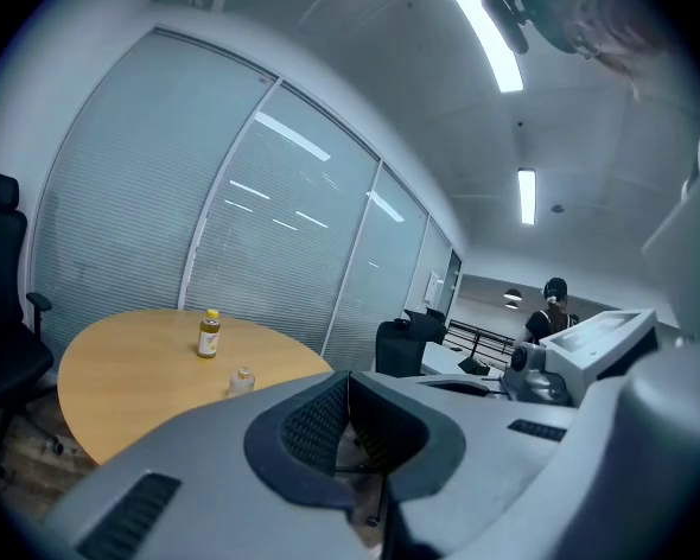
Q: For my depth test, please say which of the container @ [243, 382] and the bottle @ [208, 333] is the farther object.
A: The bottle.
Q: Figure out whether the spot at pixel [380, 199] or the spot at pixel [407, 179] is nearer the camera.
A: The spot at pixel [380, 199].
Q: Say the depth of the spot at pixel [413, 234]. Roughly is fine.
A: 2.1m.
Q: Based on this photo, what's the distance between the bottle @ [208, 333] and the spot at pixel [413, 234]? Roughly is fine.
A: 2.1m.
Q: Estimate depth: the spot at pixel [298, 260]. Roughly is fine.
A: 1.2m.
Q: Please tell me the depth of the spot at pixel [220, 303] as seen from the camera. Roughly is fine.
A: 0.9m.
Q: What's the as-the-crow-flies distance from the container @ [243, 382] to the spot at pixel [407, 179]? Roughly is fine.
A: 2.3m.
